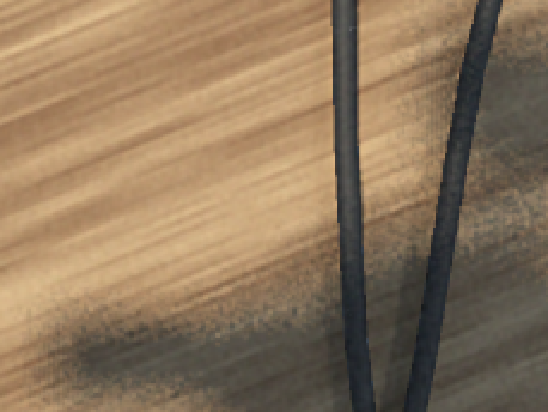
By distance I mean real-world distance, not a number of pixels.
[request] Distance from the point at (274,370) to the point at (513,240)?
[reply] ~6 centimeters.
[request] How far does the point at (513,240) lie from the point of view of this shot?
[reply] ~21 centimeters.
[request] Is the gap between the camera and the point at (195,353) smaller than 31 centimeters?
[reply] Yes.
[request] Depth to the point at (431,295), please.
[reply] ~20 centimeters.
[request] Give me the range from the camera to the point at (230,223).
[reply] ~21 centimeters.
